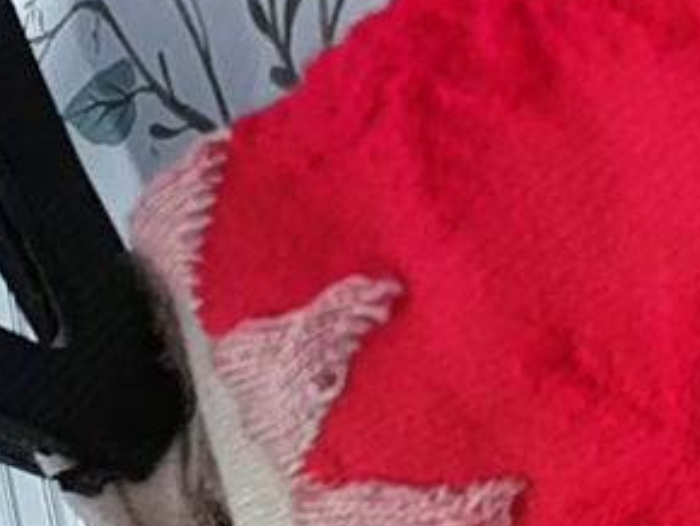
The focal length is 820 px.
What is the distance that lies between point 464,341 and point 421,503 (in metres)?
0.01

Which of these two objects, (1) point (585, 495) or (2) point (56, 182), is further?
(2) point (56, 182)

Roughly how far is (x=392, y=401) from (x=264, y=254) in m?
0.02

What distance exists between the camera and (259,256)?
8.0cm

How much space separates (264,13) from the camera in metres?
0.10

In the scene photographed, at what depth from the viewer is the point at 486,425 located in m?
0.07

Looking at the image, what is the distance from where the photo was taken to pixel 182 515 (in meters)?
0.09

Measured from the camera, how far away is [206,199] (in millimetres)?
85

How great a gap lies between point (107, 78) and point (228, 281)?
0.233 feet

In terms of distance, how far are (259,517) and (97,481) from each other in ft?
0.09

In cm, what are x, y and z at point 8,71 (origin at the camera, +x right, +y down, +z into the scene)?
(-4.2, -2.4, 9.5)

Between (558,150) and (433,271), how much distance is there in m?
0.01

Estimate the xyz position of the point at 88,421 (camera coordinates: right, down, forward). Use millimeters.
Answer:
(-29, 18, 87)

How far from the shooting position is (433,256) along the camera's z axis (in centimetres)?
6.9

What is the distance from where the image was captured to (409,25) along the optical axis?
7.3 centimetres

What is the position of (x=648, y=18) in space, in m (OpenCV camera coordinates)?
(0.023, -0.018, 0.059)

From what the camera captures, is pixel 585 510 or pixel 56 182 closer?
pixel 585 510

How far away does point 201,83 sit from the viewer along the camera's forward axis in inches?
4.44

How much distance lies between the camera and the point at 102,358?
91 millimetres

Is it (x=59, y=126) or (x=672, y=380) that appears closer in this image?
(x=672, y=380)

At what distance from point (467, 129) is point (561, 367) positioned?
0.02 metres
